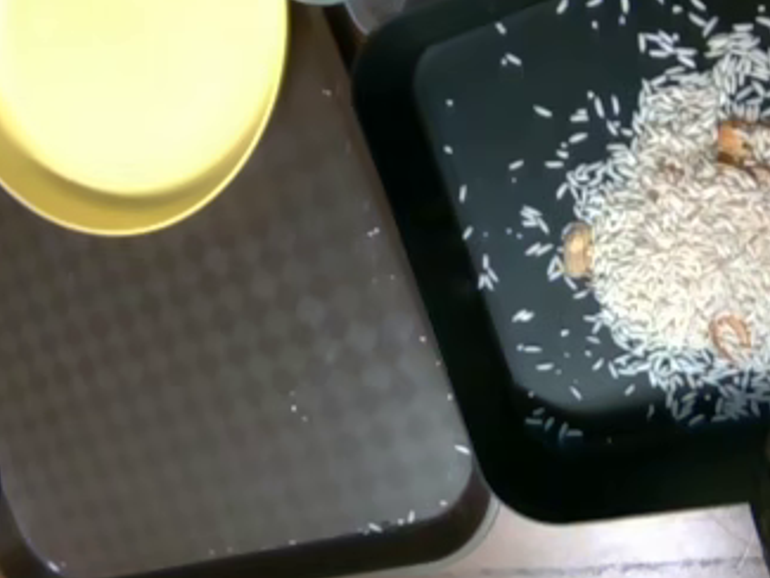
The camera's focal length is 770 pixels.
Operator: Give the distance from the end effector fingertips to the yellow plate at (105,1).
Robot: 29.9 centimetres
